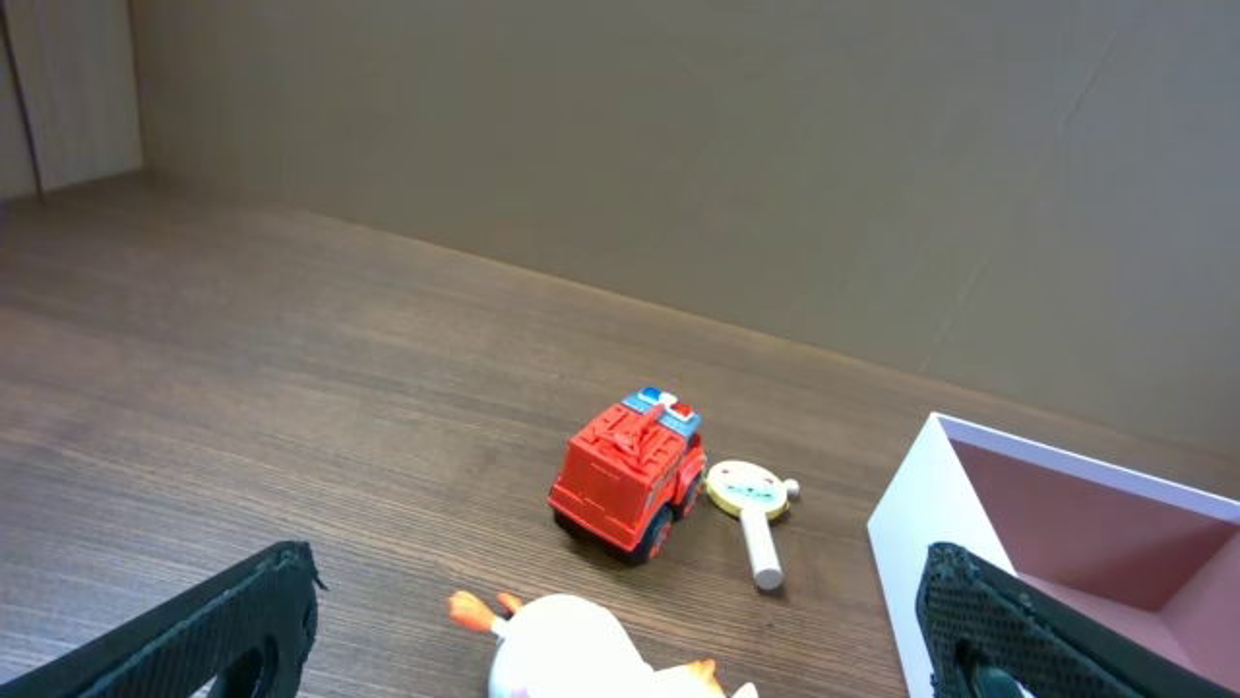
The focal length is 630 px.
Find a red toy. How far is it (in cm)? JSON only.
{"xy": [626, 485], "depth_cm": 29.8}
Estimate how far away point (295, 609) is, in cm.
8.9
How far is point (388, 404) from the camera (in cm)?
39.8
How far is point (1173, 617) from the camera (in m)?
0.379
